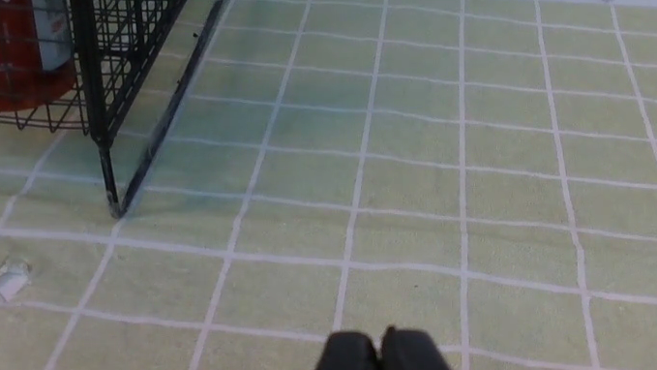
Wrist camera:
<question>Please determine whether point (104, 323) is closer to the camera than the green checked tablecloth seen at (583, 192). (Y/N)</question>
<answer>Y</answer>
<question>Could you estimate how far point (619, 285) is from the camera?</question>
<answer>368 mm</answer>
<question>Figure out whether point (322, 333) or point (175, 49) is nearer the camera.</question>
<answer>Point (322, 333)</answer>
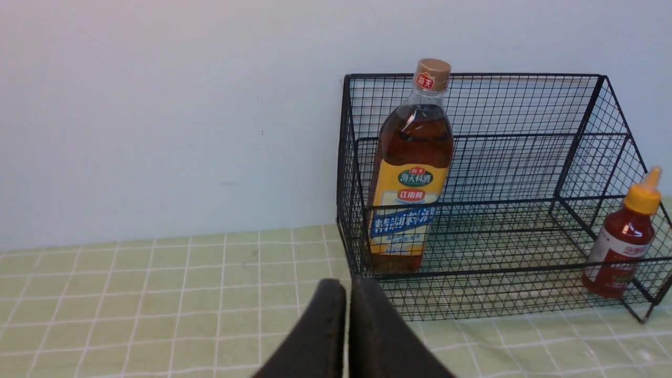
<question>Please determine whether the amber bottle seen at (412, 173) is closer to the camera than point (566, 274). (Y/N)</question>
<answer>Y</answer>
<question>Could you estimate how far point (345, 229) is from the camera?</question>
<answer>666 mm</answer>
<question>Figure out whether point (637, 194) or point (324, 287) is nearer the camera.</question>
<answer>Point (324, 287)</answer>
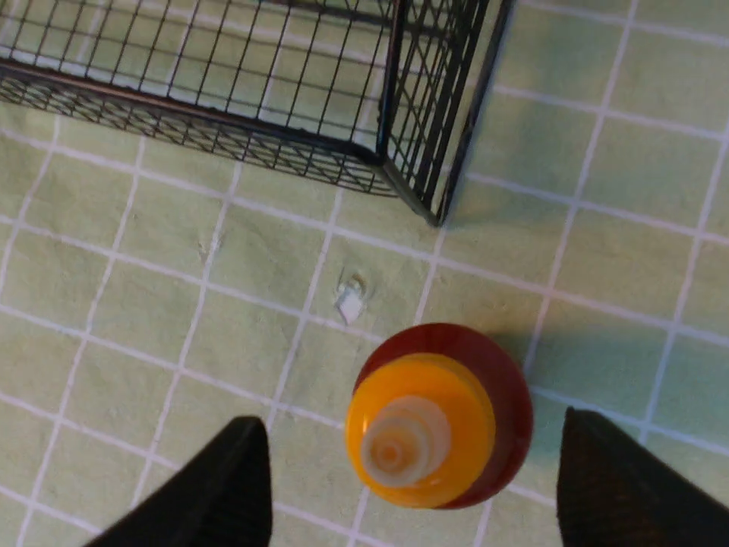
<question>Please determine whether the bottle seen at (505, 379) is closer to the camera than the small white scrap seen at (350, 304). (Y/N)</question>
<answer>Y</answer>
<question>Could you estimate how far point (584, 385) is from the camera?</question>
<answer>278 mm</answer>
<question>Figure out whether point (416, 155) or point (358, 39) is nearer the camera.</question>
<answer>Point (416, 155)</answer>
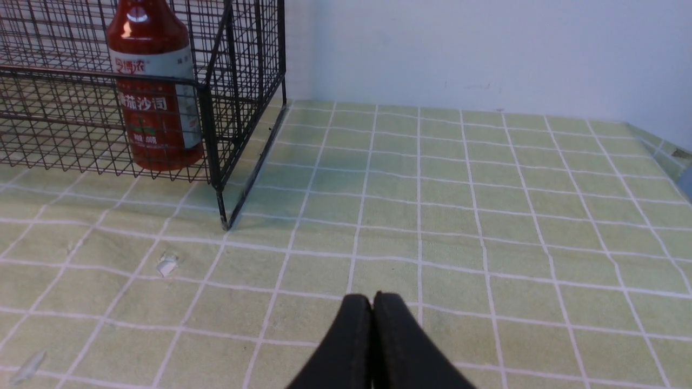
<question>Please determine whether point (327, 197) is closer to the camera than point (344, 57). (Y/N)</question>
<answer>Y</answer>
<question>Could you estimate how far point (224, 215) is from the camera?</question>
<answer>380 mm</answer>
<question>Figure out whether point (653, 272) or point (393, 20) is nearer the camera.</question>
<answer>Point (653, 272)</answer>
